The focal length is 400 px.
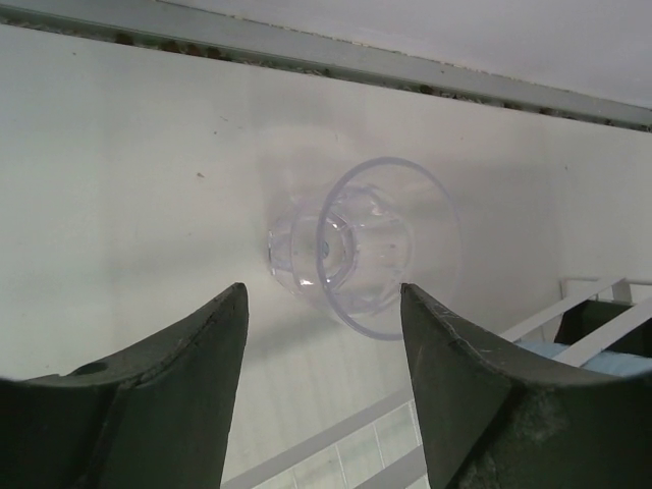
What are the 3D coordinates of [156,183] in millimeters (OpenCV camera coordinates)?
(-94, -33, 215)

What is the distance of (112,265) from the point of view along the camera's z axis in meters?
0.204

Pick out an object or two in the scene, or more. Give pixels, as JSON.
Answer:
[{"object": "clear glass tumbler", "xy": [359, 245]}]

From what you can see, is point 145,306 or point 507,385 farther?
point 145,306

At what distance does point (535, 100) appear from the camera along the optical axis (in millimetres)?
385

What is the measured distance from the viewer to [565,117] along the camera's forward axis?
0.408 meters

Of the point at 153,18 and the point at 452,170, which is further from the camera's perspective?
the point at 452,170

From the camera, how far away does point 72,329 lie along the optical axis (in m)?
0.195

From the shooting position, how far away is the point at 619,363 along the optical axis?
0.209 meters

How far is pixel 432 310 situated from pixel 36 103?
208 mm

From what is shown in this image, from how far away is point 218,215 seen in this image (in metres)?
0.230

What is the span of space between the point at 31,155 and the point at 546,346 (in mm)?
303

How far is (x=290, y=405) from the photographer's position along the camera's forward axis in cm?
24.7

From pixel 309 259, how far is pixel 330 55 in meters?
0.145

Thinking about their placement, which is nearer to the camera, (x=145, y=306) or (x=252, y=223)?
(x=145, y=306)

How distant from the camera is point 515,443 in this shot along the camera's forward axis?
6.1 centimetres

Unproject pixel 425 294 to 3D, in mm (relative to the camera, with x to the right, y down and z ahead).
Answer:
(32, 16, 130)

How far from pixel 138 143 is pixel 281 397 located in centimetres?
16.9
